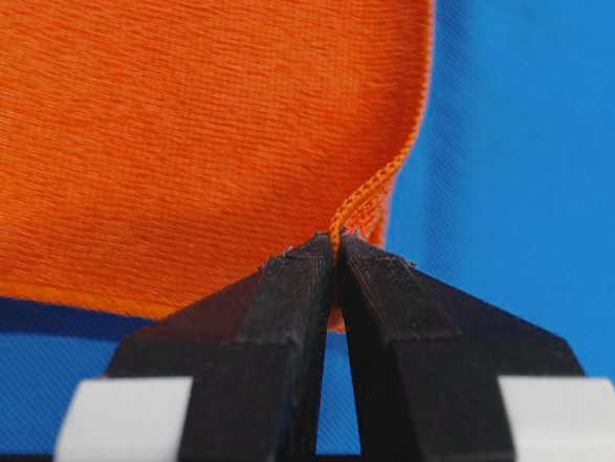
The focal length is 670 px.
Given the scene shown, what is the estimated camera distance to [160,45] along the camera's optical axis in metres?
0.189

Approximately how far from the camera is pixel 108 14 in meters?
0.187

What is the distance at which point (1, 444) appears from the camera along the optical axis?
16.7cm

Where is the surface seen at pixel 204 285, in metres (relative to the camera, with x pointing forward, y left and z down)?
(0.186, 0.029, 0.015)

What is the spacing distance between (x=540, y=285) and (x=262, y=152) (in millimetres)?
95

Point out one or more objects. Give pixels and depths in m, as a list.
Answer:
- towel [192,119]: 0.188 m

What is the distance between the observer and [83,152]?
180 mm

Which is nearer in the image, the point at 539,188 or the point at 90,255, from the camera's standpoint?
the point at 90,255

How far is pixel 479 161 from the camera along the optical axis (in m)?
0.209

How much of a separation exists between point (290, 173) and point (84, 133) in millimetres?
58

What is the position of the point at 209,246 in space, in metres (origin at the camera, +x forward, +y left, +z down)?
(0.184, 0.027, 0.004)

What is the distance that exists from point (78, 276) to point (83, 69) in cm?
5.7

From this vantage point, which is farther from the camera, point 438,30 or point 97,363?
point 438,30

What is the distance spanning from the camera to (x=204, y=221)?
0.605 ft

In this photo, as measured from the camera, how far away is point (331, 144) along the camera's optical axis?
196mm

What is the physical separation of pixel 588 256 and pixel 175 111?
136 mm

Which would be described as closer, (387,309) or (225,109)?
(387,309)

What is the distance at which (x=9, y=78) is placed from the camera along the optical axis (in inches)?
7.03
